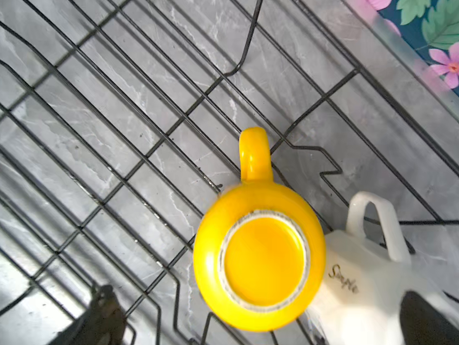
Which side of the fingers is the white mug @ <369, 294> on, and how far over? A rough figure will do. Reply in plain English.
It comes to 7 centimetres right.
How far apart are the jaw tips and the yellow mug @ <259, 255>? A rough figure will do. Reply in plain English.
About 6 centimetres from the yellow mug @ <259, 255>.
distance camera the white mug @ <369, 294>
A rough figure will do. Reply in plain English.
Its depth is about 17 centimetres.
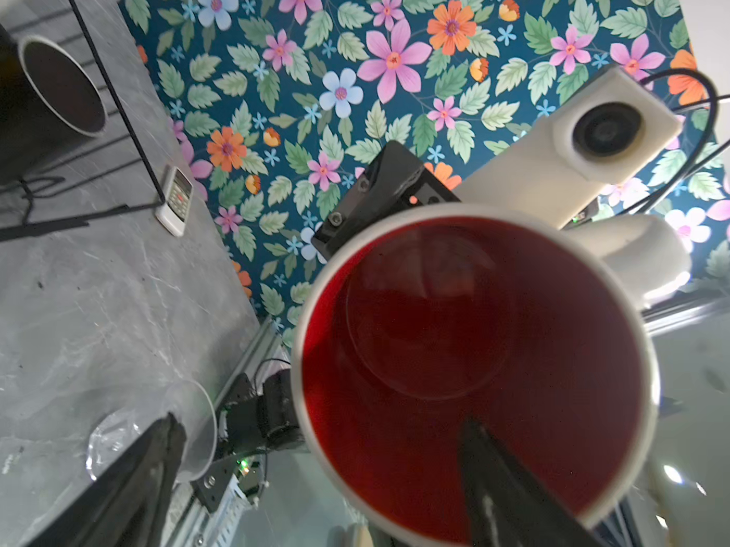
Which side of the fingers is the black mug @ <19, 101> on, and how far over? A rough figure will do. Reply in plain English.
It comes to 22 centimetres left.
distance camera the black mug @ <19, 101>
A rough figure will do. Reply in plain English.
Its depth is about 25 centimetres.
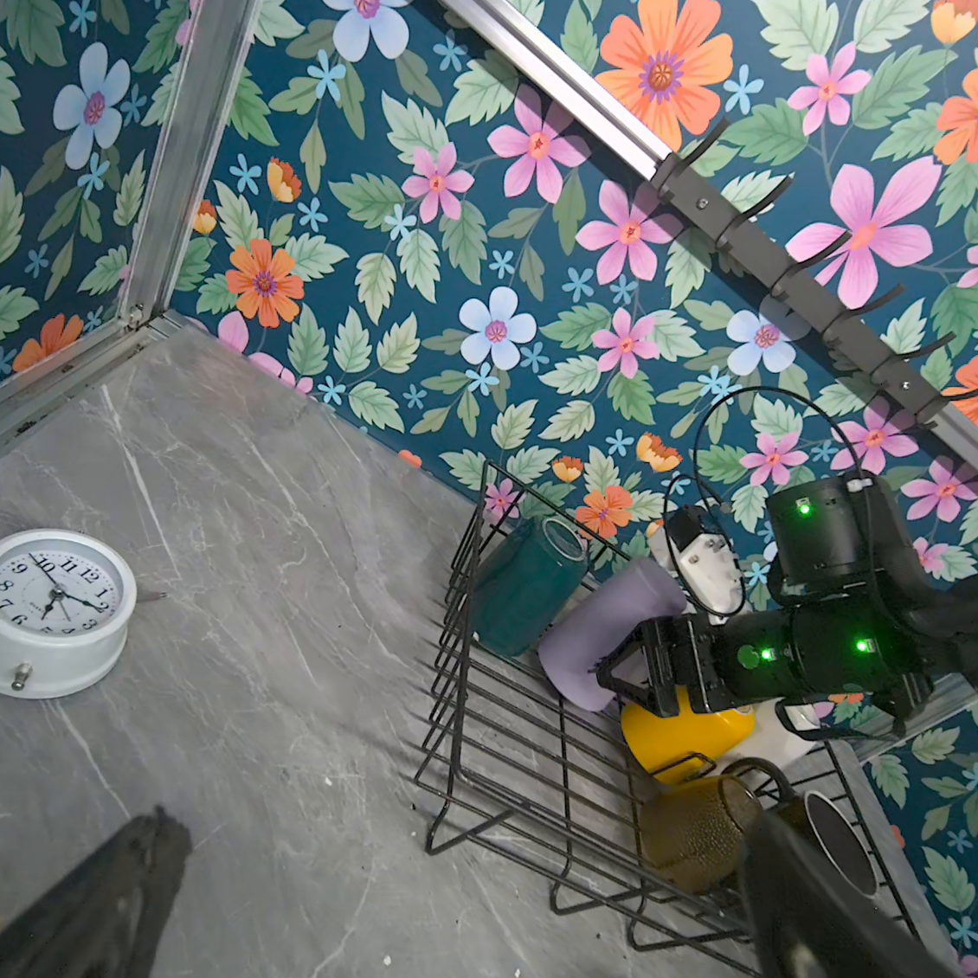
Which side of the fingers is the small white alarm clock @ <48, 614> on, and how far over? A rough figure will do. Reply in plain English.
It comes to 23 centimetres left.
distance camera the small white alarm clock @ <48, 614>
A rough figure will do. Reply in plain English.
Its depth is about 33 centimetres.
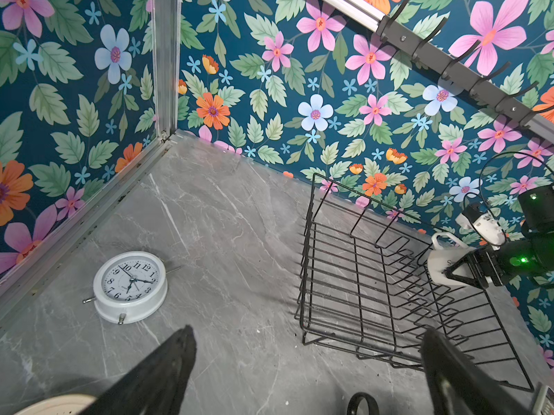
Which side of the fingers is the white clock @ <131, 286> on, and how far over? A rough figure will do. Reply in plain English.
It comes to 24 centimetres left.
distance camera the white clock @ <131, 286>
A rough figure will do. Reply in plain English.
Its depth is about 32 centimetres.
